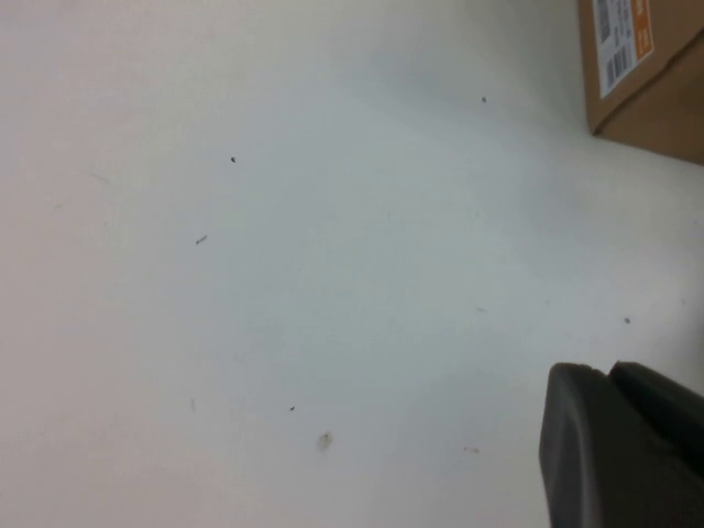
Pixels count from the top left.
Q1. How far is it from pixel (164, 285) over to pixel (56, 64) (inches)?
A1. 5.3

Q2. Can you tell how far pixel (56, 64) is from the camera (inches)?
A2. 13.8

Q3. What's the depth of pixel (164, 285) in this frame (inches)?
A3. 12.7

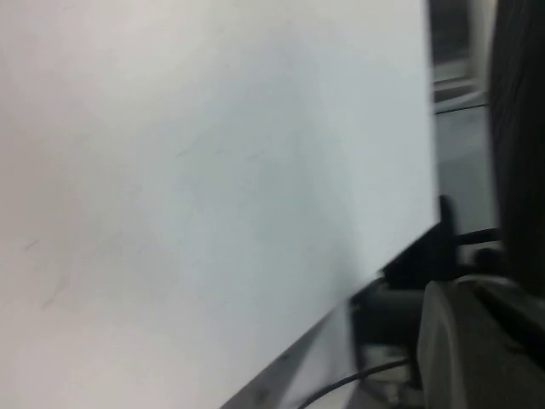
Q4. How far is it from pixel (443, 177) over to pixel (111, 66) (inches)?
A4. 103.8

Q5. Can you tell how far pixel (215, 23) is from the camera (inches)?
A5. 14.9

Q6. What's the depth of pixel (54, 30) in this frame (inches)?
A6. 10.8

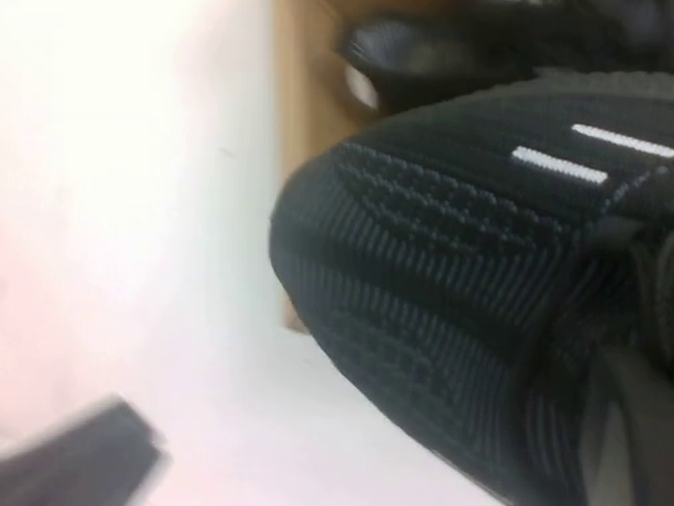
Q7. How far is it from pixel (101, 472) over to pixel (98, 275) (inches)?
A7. 18.3

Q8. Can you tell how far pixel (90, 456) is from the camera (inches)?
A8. 9.9

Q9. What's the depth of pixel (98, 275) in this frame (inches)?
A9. 27.4

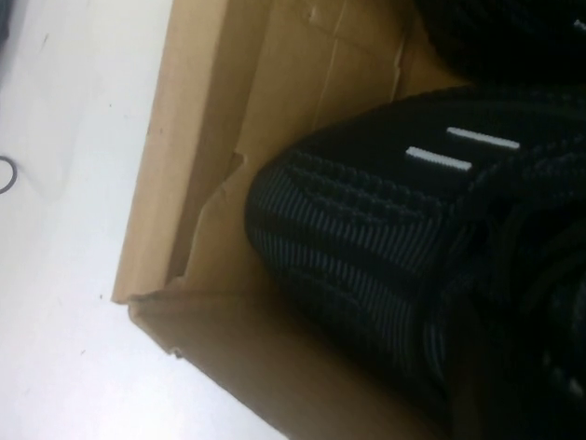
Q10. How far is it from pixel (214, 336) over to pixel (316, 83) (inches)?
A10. 4.5

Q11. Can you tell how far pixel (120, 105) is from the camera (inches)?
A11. 18.7

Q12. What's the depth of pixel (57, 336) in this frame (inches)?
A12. 19.8

